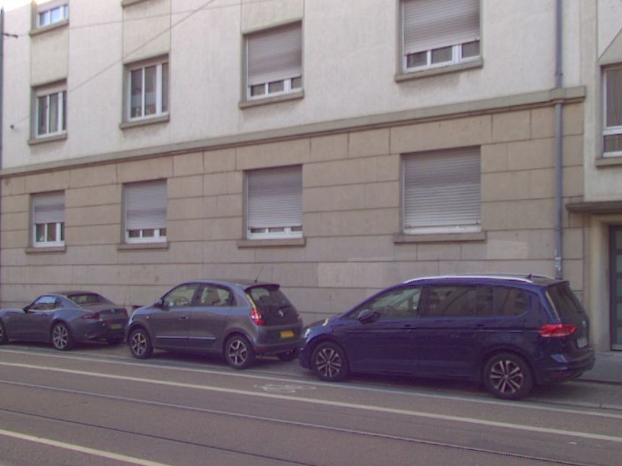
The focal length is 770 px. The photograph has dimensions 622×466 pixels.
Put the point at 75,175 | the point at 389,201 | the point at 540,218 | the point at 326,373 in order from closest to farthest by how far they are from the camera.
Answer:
the point at 326,373 < the point at 540,218 < the point at 389,201 < the point at 75,175

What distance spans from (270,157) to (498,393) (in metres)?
8.84

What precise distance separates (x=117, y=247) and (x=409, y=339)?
11296 mm

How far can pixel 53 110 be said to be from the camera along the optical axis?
23.0m

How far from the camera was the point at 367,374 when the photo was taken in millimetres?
11629

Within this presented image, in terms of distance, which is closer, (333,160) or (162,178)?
(333,160)

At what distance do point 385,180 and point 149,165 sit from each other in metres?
6.95

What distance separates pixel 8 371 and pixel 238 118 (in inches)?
334

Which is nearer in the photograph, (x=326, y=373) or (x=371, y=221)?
(x=326, y=373)

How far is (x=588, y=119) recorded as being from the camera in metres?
14.1

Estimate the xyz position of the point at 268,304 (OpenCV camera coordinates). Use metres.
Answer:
(-0.80, 1.27, 13.83)

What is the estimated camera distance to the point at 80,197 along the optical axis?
21.3 m

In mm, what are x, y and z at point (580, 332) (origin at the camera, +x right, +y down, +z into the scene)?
(3583, 1296, 10602)

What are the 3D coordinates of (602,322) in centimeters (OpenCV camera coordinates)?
(508, 154, 1398)

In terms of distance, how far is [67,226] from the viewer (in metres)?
21.6

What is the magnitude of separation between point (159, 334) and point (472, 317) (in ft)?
20.4

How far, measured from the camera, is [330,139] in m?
16.9

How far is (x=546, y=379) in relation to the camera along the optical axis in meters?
10.4

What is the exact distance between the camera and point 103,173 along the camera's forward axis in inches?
821

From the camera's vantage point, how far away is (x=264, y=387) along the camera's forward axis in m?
11.1

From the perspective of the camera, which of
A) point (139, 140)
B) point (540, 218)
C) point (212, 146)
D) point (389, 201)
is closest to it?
point (540, 218)

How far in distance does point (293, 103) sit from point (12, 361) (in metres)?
8.19

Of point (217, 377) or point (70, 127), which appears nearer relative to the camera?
point (217, 377)
